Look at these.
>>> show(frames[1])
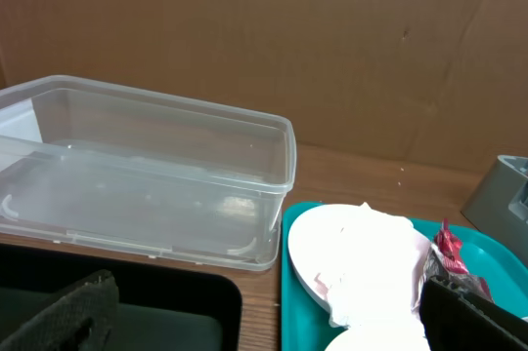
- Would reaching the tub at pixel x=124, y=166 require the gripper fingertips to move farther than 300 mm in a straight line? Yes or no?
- No.
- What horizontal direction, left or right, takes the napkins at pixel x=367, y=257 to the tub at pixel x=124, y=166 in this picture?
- Left.
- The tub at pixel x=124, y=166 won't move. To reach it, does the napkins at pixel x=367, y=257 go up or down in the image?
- Up.
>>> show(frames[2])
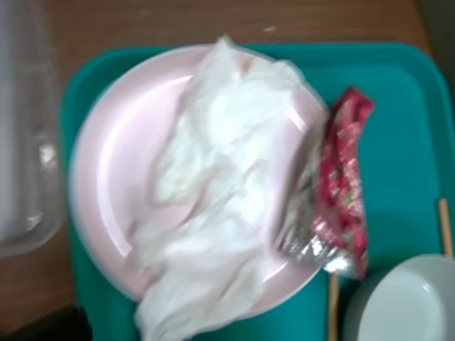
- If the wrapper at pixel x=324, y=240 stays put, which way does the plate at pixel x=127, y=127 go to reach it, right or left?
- Right.
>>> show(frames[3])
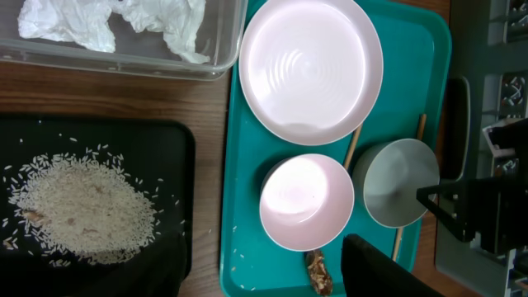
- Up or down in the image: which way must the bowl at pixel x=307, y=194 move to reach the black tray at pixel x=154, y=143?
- Up.
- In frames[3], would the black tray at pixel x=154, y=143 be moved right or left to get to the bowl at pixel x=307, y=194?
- Right.
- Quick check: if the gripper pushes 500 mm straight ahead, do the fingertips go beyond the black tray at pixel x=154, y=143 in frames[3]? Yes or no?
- Yes.
